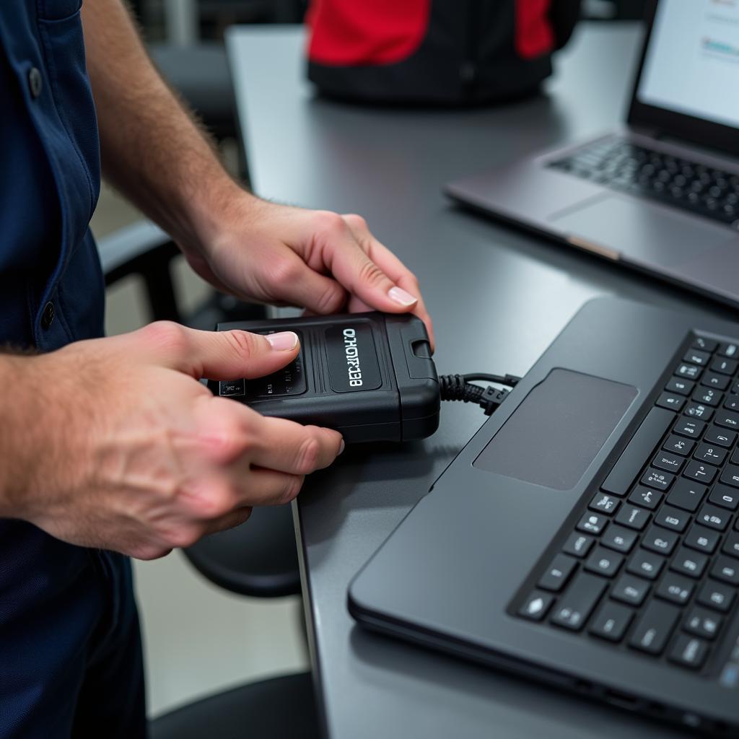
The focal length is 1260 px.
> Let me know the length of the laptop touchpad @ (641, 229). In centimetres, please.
About 13 cm
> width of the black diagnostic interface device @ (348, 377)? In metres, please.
About 0.07 m
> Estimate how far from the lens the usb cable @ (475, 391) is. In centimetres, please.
About 71 cm
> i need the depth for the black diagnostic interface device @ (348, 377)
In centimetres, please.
About 68 cm
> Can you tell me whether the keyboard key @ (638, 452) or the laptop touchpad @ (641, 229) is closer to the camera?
The keyboard key
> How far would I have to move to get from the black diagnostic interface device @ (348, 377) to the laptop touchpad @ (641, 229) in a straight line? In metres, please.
About 0.32 m
